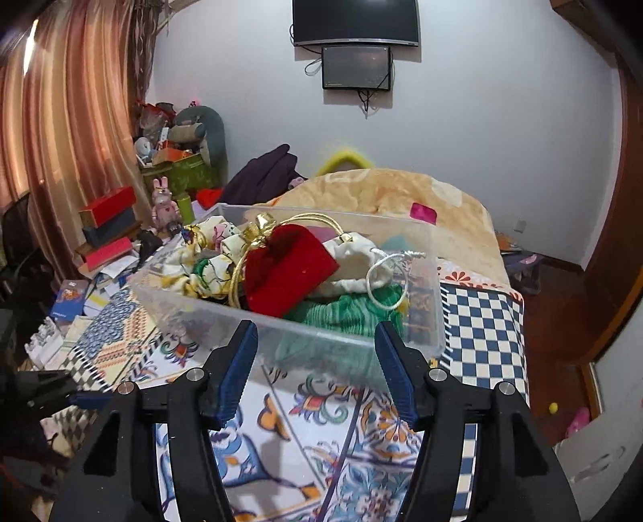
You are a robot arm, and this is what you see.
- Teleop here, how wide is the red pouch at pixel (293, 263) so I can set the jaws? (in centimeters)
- 7.5 centimeters
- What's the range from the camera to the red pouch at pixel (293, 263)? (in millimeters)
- 190 millimeters
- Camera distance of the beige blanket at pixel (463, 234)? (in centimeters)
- 61.0 centimeters
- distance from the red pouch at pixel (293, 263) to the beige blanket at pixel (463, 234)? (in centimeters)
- 61.3 centimeters
